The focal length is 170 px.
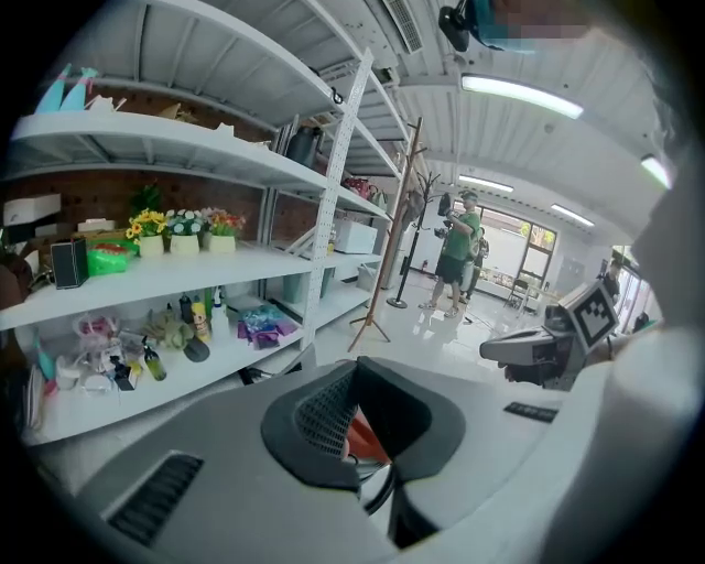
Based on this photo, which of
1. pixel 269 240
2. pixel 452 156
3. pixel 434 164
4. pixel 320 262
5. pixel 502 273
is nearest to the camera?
pixel 320 262

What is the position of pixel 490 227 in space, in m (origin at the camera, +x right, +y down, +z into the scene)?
(4.157, -1.659, 4.175)

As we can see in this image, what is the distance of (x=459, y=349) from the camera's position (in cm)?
141.1

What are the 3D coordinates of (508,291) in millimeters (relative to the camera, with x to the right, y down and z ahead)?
(4793, 315, 4150)

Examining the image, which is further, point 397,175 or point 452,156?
point 452,156

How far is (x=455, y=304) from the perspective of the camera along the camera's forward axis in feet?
7.400

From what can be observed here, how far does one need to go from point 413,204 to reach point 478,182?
3.331 m

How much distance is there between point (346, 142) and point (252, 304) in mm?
1167

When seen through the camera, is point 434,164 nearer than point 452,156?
No

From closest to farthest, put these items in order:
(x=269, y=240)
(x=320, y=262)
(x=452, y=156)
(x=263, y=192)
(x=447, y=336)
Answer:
(x=320, y=262) → (x=263, y=192) → (x=269, y=240) → (x=447, y=336) → (x=452, y=156)

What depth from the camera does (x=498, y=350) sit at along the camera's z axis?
18.4cm

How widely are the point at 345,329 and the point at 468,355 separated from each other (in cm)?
119.9

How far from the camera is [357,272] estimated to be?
272.1 cm

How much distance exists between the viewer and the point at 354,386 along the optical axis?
0.097 metres

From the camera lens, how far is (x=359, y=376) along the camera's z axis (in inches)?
3.88

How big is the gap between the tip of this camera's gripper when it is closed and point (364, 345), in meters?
1.223

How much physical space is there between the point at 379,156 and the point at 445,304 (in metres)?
2.471

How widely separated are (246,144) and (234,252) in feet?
1.617

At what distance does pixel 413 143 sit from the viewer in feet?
2.976

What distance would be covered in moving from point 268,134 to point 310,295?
1177mm

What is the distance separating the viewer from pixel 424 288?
3.422m

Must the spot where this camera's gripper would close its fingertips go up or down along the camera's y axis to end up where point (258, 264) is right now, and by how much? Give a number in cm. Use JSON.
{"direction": "up", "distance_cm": 12.1}

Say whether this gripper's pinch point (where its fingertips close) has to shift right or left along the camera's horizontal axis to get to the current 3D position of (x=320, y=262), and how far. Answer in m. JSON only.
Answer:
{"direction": "left", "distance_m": 0.201}

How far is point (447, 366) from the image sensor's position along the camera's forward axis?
45.69 inches

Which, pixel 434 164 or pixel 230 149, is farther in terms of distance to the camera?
pixel 434 164

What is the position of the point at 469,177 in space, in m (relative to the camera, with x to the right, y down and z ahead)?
(2.438, -2.211, 2.810)

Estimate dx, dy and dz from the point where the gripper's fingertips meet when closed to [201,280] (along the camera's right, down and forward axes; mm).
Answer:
(-493, -57, 305)
